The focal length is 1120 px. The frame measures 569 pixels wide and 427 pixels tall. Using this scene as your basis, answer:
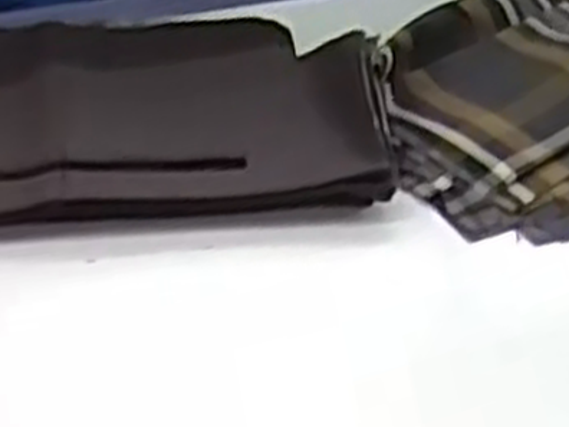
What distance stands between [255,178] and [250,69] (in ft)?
0.32

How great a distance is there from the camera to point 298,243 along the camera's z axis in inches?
18.58

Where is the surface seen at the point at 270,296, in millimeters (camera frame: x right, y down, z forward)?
(-6, 35, 472)

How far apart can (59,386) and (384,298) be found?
14.6cm

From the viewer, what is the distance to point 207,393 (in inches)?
19.15

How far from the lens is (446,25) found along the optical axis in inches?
22.44

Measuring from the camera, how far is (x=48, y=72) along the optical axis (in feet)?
1.76

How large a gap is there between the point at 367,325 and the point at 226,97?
12.8cm

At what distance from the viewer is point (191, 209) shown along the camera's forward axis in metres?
0.47

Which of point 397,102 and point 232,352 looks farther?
point 397,102

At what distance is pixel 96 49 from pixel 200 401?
0.19 metres

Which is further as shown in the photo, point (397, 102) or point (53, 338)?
point (397, 102)

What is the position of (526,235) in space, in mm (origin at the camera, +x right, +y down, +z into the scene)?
(98, 9, 475)

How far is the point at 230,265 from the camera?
468 mm

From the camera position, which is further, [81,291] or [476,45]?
[476,45]

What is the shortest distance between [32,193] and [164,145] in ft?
0.21

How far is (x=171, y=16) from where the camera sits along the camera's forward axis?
0.61 metres

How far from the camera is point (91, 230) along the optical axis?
461 mm

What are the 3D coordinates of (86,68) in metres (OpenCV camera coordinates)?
(-0.095, -0.070, 0.542)

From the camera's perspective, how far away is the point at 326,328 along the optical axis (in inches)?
18.82

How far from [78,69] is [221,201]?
0.12m
